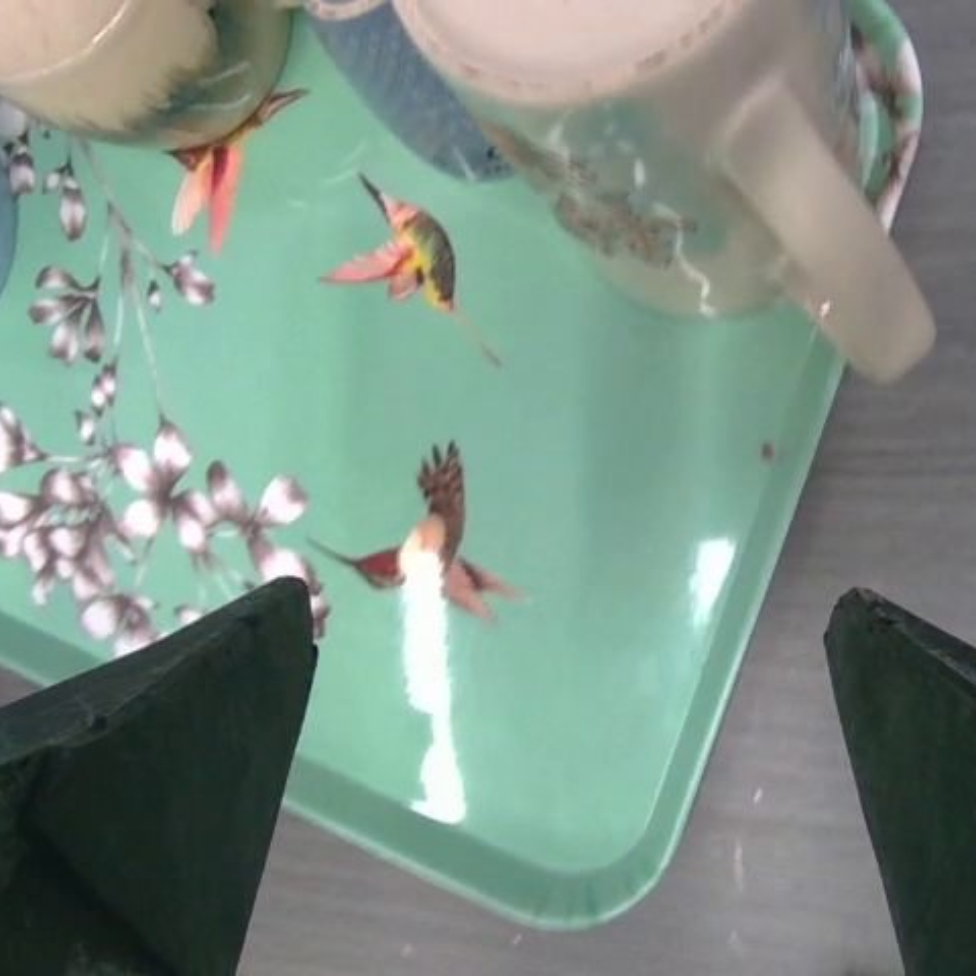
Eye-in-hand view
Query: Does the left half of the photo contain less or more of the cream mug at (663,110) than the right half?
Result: Less
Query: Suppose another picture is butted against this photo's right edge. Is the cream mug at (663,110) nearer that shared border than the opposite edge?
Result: Yes
